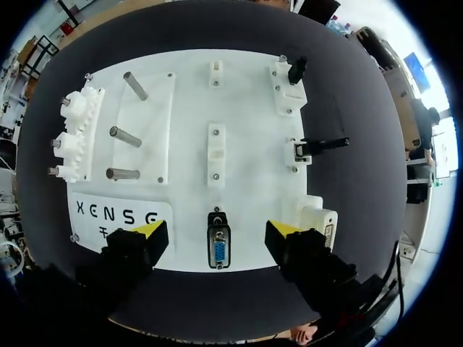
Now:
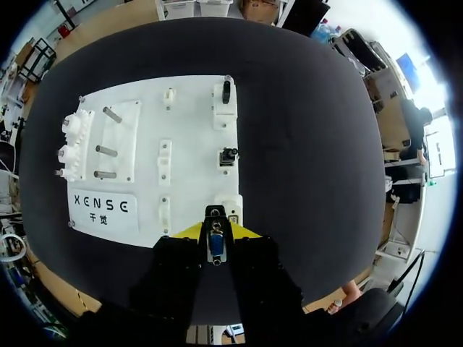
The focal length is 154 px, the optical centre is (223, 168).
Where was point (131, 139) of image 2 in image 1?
[162, 122]
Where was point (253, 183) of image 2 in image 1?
[318, 183]
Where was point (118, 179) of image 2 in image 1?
[142, 180]
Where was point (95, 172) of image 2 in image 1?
[109, 170]
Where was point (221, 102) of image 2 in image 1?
[287, 82]
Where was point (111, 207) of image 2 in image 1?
[132, 221]
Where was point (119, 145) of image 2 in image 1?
[143, 132]
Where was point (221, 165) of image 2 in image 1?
[296, 159]
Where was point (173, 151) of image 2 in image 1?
[227, 140]
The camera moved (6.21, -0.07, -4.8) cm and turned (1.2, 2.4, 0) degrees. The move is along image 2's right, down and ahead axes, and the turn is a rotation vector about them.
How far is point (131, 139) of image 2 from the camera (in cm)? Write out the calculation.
Same point in image 1: (162, 122)
Lens distortion: too large to triangulate
Estimated depth ~ 17.9 cm
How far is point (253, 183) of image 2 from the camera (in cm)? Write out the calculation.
Same point in image 1: (318, 183)
Lens distortion: too large to triangulate
Estimated depth ~ 20.4 cm
